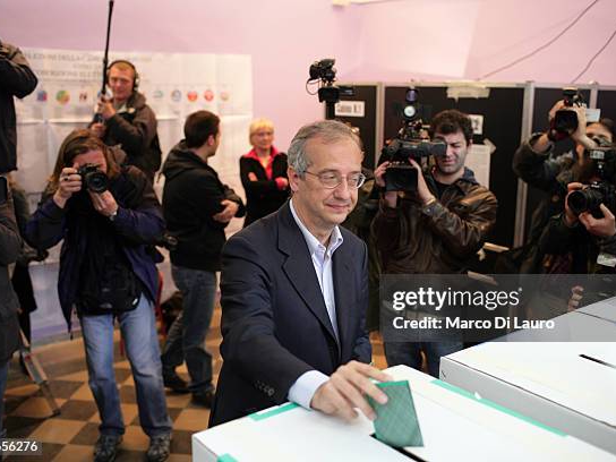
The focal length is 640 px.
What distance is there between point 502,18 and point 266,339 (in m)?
4.31

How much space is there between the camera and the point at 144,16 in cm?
449

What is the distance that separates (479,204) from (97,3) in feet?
9.83

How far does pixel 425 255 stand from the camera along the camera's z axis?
2.61 meters

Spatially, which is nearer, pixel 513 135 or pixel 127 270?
pixel 127 270

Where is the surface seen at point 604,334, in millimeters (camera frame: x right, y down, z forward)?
(634, 222, 1357)

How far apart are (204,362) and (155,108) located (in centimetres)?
204

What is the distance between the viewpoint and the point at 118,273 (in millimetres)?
2682

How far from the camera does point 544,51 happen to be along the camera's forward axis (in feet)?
15.2

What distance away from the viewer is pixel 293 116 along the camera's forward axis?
213 inches

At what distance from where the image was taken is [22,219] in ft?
11.0

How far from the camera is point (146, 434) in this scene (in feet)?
9.58

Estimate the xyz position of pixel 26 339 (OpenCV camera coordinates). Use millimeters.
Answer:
(-1519, 584, 3465)

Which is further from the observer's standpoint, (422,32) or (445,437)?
(422,32)

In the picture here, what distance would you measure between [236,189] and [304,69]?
120 cm

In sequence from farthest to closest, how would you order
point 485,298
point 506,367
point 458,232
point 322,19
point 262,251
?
point 322,19 > point 485,298 > point 458,232 > point 262,251 > point 506,367

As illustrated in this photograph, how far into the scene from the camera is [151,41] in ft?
14.9

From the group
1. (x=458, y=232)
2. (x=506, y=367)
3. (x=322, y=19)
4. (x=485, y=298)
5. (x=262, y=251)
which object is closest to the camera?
(x=506, y=367)

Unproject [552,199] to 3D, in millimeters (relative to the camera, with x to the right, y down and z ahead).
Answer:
(1181, -151, 3069)

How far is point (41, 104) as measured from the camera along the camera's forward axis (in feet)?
13.4

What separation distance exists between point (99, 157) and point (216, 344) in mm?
1964

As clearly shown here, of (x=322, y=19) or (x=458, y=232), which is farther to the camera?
(x=322, y=19)

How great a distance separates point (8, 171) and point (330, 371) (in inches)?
98.1
